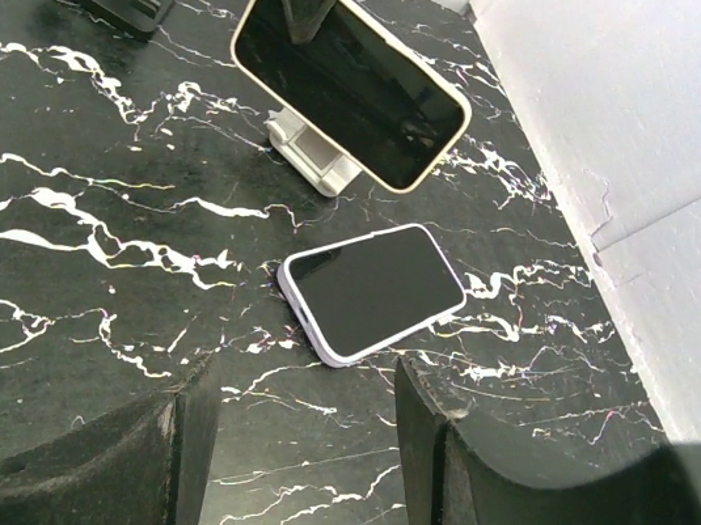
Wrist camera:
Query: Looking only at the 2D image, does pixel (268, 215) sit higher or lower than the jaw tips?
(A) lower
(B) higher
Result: (B)
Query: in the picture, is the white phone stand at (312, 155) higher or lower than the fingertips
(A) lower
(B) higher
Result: (B)
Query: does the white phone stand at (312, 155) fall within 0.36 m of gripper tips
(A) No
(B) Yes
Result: (B)
